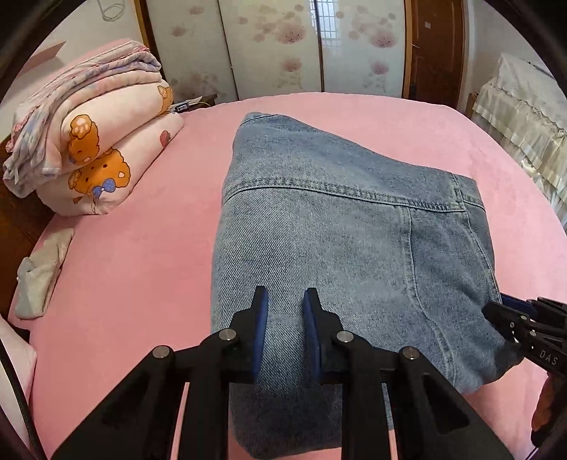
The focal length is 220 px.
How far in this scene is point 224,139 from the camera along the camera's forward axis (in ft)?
2.21

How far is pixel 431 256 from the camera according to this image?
0.516ft

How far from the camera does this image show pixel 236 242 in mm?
139

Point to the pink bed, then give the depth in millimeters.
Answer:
(124,283), 356 millimeters

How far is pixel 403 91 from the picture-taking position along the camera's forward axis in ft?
4.18

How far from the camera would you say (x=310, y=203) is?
16.0cm

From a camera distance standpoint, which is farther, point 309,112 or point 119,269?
point 309,112

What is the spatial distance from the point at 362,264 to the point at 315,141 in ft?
0.48

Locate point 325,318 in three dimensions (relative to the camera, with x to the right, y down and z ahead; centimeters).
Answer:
(1.9, 3.4, 9.0)

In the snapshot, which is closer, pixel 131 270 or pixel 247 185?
pixel 247 185

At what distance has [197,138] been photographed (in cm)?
71.9

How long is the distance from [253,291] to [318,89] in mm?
1786

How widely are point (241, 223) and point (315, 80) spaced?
5.669ft

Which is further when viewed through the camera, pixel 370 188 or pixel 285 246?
pixel 370 188

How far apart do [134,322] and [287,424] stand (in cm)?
35.1

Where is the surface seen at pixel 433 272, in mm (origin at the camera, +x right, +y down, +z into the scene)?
(129, 27, 152)

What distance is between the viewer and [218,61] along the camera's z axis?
3.982ft

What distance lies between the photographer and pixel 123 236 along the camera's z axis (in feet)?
1.45
